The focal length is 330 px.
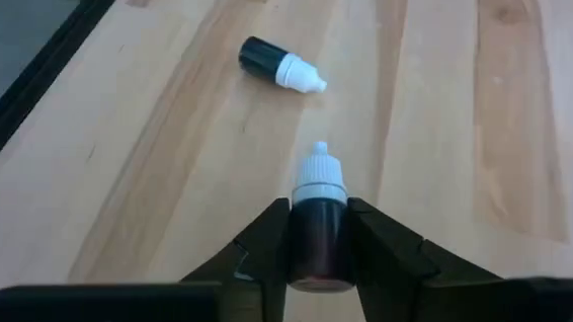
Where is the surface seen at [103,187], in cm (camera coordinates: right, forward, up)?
(-8.7, 15.8, -1.3)

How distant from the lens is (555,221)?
149mm

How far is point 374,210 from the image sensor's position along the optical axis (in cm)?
9.7

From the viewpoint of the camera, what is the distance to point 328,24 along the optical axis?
0.680 feet

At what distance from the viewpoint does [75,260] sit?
14.2cm

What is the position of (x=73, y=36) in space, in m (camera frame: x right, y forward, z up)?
(-0.131, 0.202, 0.076)

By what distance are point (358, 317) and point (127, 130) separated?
14.3cm

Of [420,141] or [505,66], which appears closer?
[420,141]

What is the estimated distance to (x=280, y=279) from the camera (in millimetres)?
73

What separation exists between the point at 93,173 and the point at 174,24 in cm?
10.6

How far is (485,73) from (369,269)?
16.1 cm

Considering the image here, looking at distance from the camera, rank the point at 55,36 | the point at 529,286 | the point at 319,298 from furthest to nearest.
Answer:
the point at 55,36
the point at 319,298
the point at 529,286

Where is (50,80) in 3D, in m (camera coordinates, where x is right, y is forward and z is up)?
(-0.135, 0.187, 0.046)

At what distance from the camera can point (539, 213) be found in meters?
0.151

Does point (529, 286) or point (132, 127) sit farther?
point (132, 127)

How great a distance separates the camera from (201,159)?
0.164m

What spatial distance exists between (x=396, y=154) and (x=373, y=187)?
0.023 meters

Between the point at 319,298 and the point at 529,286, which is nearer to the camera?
the point at 529,286

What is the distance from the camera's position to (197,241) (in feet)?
0.479

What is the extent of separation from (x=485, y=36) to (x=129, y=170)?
22.3 cm

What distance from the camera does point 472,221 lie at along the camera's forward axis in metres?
0.150

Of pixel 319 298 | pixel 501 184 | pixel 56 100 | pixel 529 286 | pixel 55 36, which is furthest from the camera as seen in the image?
pixel 55 36

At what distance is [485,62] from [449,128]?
5.7 cm
